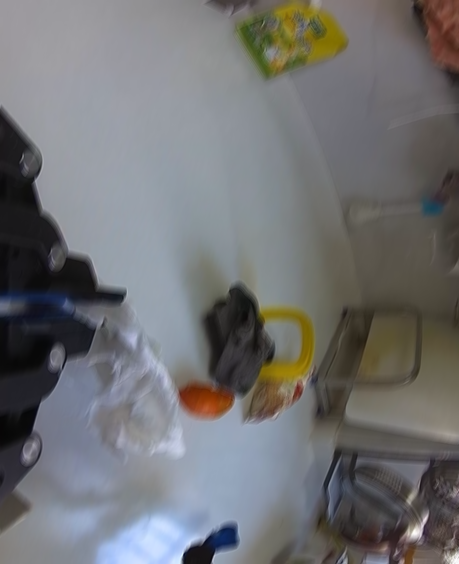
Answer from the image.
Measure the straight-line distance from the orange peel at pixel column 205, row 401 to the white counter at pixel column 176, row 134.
Around 23.7 cm.
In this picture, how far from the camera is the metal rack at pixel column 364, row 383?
Around 38.3 cm.
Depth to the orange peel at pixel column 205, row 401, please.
Around 21.8 cm.
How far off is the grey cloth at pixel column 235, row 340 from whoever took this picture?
Around 23.3 cm.
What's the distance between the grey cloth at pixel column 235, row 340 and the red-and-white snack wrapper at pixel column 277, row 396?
Around 10.5 cm.
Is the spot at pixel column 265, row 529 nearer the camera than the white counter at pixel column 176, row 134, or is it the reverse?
The white counter at pixel column 176, row 134.
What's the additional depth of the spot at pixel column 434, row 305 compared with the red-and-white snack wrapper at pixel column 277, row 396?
Around 18.8 cm.
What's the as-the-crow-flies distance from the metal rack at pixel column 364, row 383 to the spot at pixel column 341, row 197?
Around 32.6 cm.
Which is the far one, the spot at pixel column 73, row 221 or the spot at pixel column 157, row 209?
The spot at pixel column 157, row 209.
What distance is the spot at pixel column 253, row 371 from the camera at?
Around 25.7 cm.
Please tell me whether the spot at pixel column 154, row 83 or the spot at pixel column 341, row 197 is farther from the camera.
The spot at pixel column 341, row 197.
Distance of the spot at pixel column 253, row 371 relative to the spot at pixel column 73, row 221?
Around 19.0 cm.
